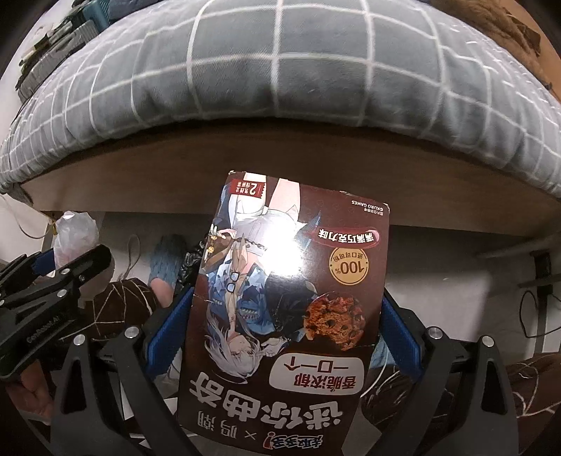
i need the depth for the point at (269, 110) Around 11.1 cm.
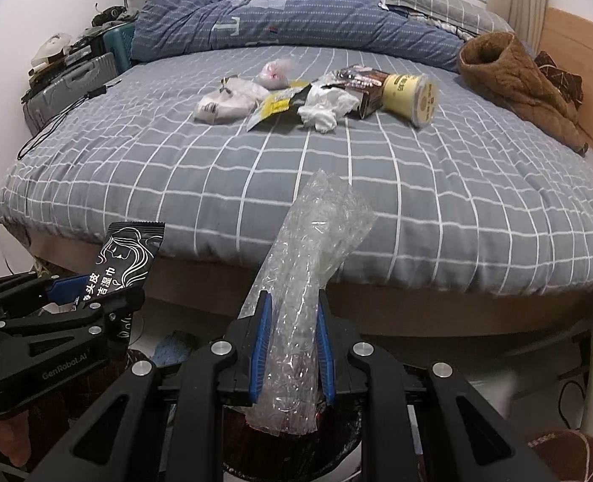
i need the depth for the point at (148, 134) Around 31.3 cm.
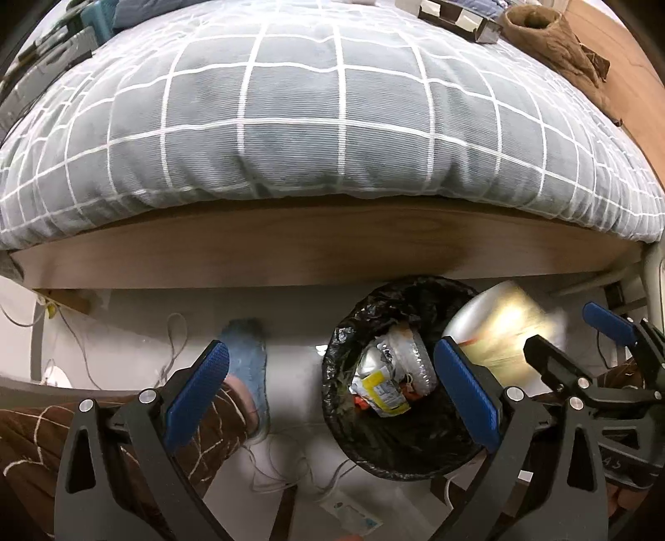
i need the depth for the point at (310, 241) Around 22.4 cm.
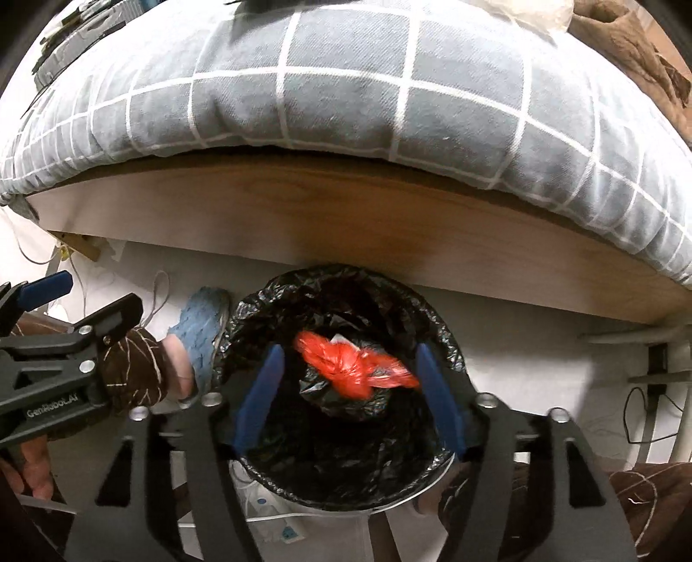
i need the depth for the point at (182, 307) Around 53.9 cm.
